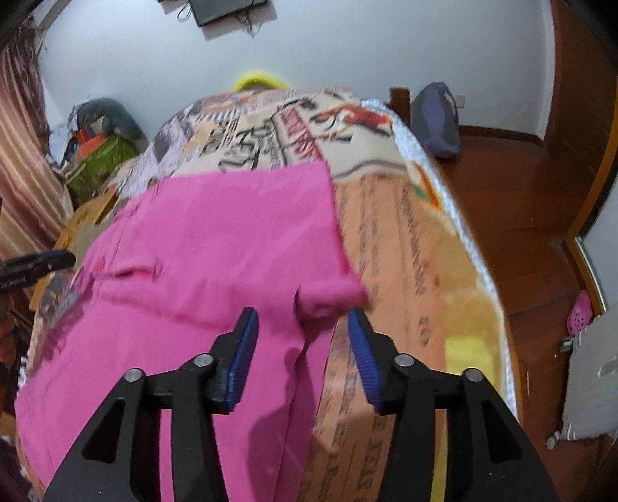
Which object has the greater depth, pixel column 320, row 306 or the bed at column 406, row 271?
The bed at column 406, row 271.
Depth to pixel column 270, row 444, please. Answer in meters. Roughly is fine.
0.11 m.
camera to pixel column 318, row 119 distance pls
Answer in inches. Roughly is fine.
16 in.
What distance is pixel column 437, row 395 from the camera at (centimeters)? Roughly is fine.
6 cm.
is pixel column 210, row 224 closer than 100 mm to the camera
No.
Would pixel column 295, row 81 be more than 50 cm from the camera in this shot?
Yes.
